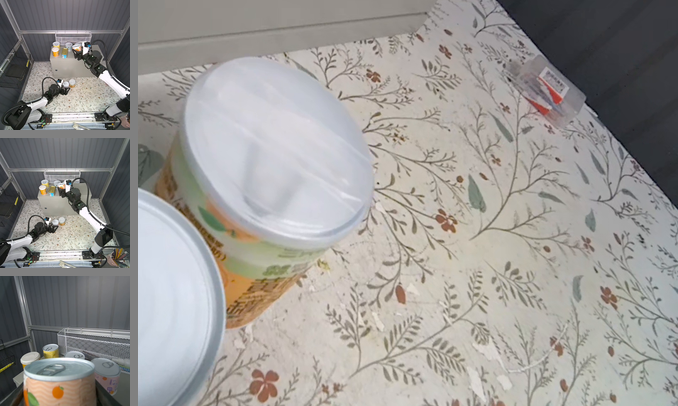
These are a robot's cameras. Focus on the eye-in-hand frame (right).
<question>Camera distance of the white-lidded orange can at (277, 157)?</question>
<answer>The white-lidded orange can at (277, 157) appears at a camera distance of 15.8 cm.</answer>
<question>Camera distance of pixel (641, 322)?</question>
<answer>Pixel (641, 322) appears at a camera distance of 43.9 cm.</answer>
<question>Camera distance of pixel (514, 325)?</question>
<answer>Pixel (514, 325) appears at a camera distance of 33.7 cm.</answer>
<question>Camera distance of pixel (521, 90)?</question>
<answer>Pixel (521, 90) appears at a camera distance of 54.6 cm.</answer>
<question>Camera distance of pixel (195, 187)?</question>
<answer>Pixel (195, 187) appears at a camera distance of 14.3 cm.</answer>
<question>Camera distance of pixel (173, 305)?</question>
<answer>Pixel (173, 305) appears at a camera distance of 13.6 cm.</answer>
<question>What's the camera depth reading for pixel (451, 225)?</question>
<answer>The distance between the camera and pixel (451, 225) comes out to 35.1 cm.</answer>
